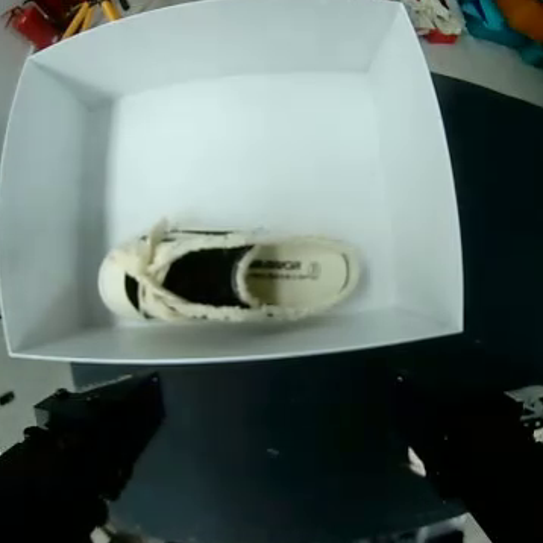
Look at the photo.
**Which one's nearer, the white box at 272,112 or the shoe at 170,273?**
shoe

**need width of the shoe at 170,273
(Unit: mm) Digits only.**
74

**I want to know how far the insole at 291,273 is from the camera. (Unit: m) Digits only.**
0.315

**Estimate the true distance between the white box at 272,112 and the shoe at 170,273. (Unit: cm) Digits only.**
21.3

